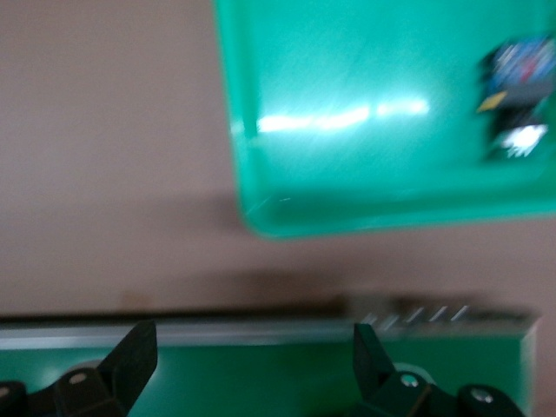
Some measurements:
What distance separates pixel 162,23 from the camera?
10.5 in
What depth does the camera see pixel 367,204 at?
10.4 in
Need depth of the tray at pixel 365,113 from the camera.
10.3 in
